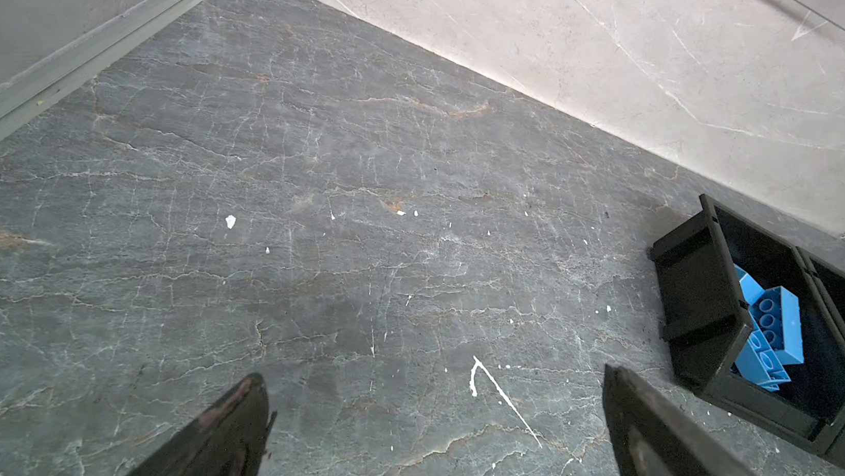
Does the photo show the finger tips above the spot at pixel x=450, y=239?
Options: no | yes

no

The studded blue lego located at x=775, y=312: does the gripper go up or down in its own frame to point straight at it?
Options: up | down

down

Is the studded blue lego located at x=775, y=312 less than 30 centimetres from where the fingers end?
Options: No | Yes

No

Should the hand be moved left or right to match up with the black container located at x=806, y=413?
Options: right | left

right

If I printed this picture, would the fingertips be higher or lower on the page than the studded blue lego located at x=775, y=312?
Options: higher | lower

lower

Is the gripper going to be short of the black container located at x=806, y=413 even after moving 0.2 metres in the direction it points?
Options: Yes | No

No

